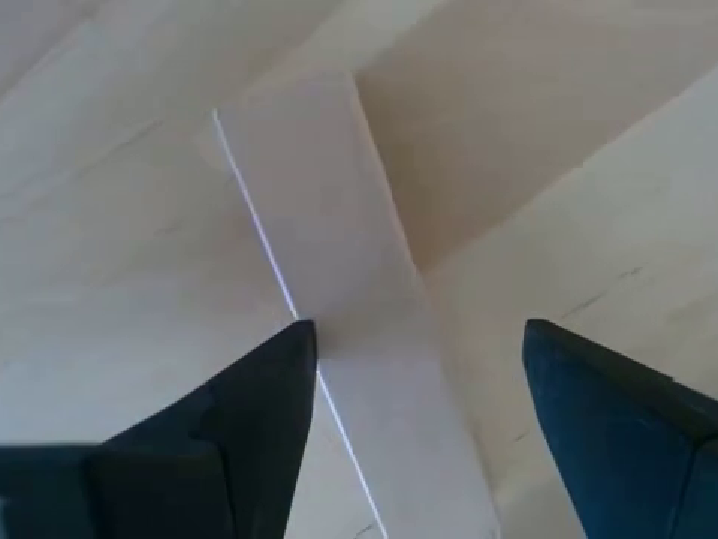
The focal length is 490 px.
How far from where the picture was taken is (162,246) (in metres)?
0.12

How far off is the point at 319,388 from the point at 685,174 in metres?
0.10

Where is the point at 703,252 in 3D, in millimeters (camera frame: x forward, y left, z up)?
(116, -84, 4)

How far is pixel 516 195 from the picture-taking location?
0.377 feet

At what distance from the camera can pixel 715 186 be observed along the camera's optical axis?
11.3 cm

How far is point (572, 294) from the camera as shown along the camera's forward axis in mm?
120

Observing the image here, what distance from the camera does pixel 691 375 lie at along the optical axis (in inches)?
4.90

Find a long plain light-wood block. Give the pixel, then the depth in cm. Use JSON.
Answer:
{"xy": [325, 255], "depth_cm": 11.6}

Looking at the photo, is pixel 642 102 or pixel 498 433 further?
pixel 498 433

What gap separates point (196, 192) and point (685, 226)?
11.8 centimetres

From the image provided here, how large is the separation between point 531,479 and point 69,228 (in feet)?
0.46

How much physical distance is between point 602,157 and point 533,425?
7.1 cm

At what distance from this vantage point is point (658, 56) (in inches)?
4.17

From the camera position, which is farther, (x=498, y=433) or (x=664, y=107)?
(x=498, y=433)

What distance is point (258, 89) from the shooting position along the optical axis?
0.364ft

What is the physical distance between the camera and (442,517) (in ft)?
0.44

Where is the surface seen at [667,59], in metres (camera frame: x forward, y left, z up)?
(0.106, -0.069, 0.047)
